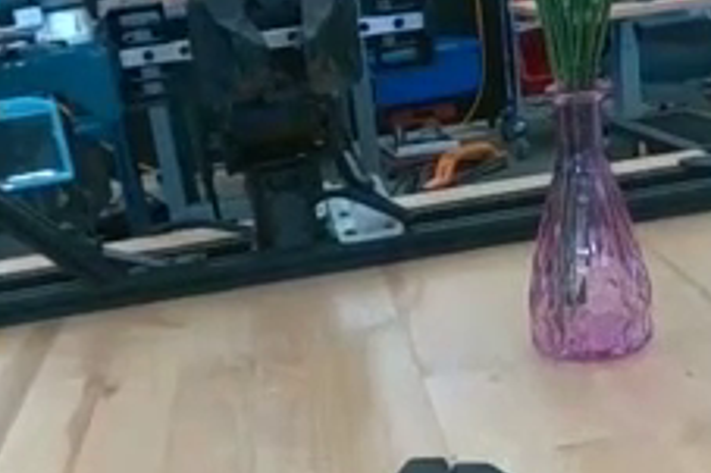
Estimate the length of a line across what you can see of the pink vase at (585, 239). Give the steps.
Real size ≈ 14.4 cm
Endpoints: (575, 93), (594, 359)
Size in the image = sqrt((594 - 575)^2 + (359 - 93)^2) = 267 px
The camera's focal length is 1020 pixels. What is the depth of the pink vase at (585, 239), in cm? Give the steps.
Depth = focal length * real size / size in the image = 1020 * 14.4 / 267 = 55.0 cm
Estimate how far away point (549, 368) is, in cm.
55.9
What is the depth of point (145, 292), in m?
0.76
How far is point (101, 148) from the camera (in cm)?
274.8
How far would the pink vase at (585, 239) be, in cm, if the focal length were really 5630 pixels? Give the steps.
Depth = focal length * real size / size in the image = 5630 * 14.4 / 267 = 303.6 cm
